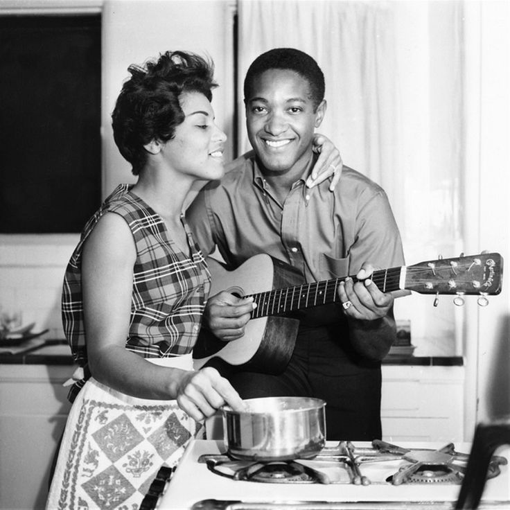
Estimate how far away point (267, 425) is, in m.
1.16
